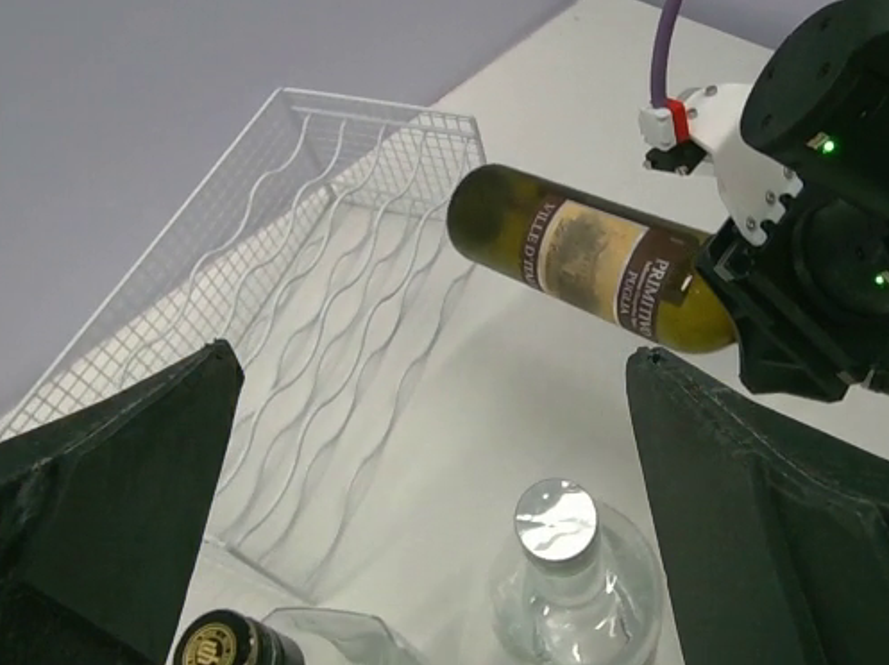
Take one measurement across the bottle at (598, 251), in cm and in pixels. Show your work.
True size ~ 6.5 cm
Opposite edges: (580, 306), (614, 204)
Size in the image = sqrt((614 - 580)**2 + (306 - 204)**2) = 108 px
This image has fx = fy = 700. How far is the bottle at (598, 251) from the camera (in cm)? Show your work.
Depth = focal length * true size / size in the image = 700 * 6.5 / 108 = 42.1 cm
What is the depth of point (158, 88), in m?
0.608
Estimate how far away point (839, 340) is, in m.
0.322
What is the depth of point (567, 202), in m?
0.438
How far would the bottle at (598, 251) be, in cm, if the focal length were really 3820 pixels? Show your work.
Depth = focal length * true size / size in the image = 3820 * 6.5 / 108 = 229.9 cm
